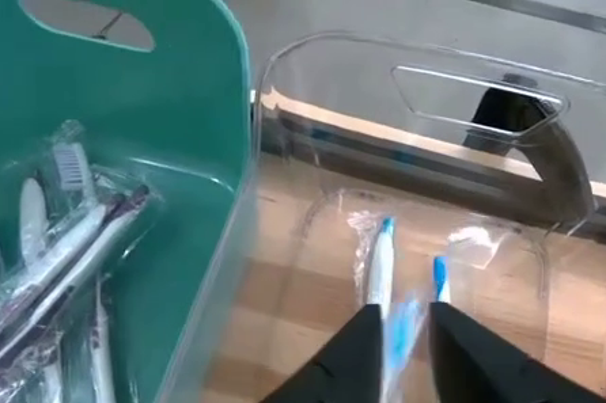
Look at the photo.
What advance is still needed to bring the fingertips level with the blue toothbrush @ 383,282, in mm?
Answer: About 115 millimeters.
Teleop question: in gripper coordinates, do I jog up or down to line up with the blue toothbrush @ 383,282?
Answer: Down.
